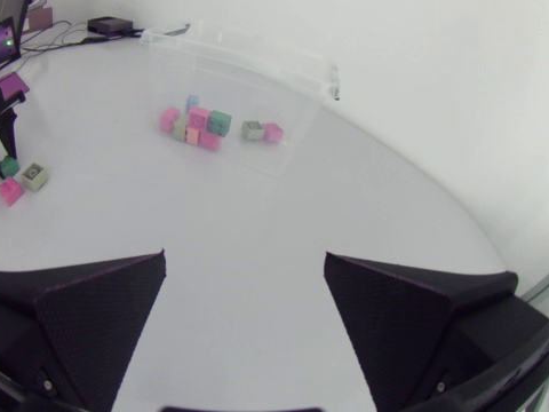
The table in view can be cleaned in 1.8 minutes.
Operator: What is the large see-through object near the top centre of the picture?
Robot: It is a clear plastic bin.
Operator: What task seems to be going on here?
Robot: Sorting or putting away small blocks.
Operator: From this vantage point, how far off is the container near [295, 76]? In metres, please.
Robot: 0.279 m
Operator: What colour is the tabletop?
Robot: The tabletop is white.
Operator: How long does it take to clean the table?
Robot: 1.8 minutes.
